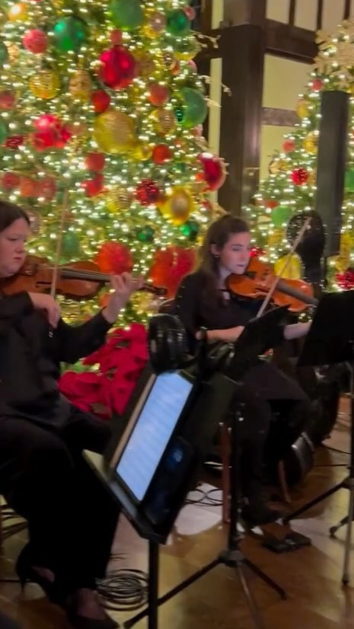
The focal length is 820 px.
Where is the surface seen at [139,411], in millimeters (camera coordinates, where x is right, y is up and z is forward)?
(-81, -210, 1785)

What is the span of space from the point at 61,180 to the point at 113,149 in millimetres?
343

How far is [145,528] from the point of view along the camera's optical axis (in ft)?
5.24

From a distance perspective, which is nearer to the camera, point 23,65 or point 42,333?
point 42,333

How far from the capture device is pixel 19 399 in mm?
2653

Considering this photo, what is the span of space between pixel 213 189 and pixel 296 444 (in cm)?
198

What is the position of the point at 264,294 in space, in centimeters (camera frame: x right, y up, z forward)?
(37, 8, 346)

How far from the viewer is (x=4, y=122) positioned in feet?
14.3

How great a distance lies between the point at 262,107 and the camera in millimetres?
6785

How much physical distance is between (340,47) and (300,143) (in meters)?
0.77

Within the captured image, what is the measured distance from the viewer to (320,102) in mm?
6127

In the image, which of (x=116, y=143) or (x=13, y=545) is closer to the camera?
(x=13, y=545)

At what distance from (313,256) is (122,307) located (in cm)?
181

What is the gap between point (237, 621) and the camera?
264 centimetres

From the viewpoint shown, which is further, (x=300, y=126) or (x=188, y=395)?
(x=300, y=126)

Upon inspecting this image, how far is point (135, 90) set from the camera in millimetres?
4744

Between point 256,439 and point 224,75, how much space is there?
13.8ft

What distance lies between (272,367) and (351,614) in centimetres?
120

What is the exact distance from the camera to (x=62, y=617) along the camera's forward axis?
8.64ft

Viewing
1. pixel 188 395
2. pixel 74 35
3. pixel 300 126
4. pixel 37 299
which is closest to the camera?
pixel 188 395

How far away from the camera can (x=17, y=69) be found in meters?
4.52

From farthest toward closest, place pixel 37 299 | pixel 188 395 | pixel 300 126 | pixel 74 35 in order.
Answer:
pixel 300 126 → pixel 74 35 → pixel 37 299 → pixel 188 395

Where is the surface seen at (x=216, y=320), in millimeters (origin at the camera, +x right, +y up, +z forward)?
(164, -23, 3403)
